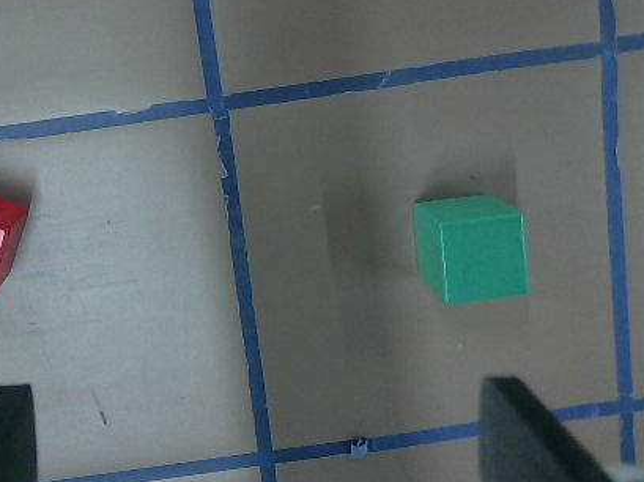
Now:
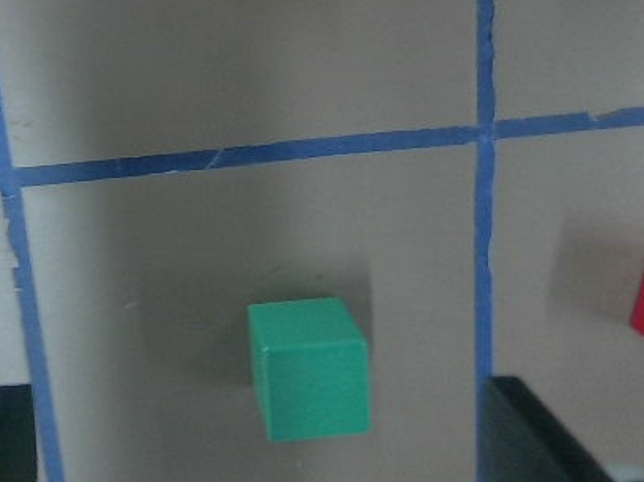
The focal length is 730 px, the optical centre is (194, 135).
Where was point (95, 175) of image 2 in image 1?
[287, 98]
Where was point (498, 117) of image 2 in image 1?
[618, 34]
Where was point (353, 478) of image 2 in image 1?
[509, 355]
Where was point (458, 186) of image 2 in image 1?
[588, 95]
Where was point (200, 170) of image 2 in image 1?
[372, 90]
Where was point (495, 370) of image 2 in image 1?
[627, 255]
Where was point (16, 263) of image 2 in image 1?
[224, 174]
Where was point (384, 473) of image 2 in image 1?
[536, 351]
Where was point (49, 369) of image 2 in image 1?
[249, 264]
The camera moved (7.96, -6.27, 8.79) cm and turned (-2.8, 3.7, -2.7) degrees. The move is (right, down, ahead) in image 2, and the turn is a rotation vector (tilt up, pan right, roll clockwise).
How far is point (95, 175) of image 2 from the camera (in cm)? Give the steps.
In image 1: (287, 98)
Lens distortion: small
With the camera's turn undone = (287, 98) rotated by (2.8, -3.7, 2.7) degrees = (242, 66)
Shift in x = 242 − 95 = 147 px
Pixels from centre = 242 − 194 = 48 px
Depth = (focal length × move right − pixels from centre × move ahead) / shift = (730 × 7.96 − 48 × 8.79) / 147 = (5810.8 − 421.92) / 147 = 5388.88 / 147 = 36.7 cm
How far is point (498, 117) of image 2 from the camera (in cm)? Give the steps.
In image 1: (618, 34)
Lens distortion: small
With the camera's turn undone = (618, 34) rotated by (2.8, -3.7, 2.7) degrees = (565, 20)
Shift in y = 20 − 117 = -97 px
Pixels from centre = 20 − 135 = -115 px
Depth = (focal length × move down − pixels from centre × move ahead) / shift = (730 × (-6.27) − (-115) × 8.79) / (-97) = (-4577.1 − (-1010.85)) / (-97) = -3566.25 / (-97) = 36.8 cm
